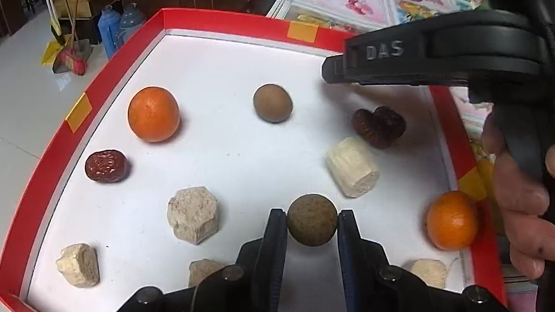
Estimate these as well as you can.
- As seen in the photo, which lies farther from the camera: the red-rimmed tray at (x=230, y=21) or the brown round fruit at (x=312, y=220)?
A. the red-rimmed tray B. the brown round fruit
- A.
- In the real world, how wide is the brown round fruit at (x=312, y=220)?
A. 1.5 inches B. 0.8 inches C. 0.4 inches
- B.
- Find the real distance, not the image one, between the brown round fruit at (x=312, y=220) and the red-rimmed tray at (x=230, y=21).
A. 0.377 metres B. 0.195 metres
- B.
